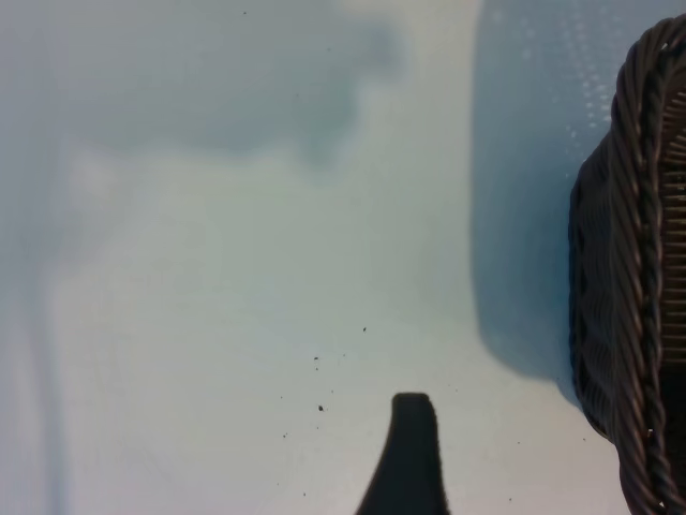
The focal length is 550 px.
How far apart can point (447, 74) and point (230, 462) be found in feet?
0.583

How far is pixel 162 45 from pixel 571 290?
19.1 centimetres

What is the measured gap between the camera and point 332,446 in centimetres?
21.7

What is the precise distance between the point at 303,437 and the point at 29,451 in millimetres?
98

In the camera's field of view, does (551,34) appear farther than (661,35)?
Yes

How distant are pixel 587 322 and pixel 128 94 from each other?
0.195 m

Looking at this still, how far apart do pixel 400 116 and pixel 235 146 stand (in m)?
0.068

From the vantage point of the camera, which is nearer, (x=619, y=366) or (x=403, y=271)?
(x=619, y=366)

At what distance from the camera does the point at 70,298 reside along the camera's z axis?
20.4 centimetres

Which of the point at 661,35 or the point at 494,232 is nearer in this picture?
the point at 661,35

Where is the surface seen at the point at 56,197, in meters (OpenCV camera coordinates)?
(-0.108, -0.017, 0.205)

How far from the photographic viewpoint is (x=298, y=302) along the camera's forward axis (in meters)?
0.218

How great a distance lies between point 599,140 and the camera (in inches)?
9.58

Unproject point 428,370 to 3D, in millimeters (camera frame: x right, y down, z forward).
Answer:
(32, 52, 225)

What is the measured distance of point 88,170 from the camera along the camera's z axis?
0.207 metres

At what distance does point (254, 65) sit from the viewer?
0.220 meters

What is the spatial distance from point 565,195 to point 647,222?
0.075 meters

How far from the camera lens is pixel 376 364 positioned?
222 mm

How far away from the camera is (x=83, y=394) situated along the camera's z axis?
20.3cm

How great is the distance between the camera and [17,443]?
19.9 cm

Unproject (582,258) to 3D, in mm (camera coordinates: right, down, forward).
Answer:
(91, 6, 217)
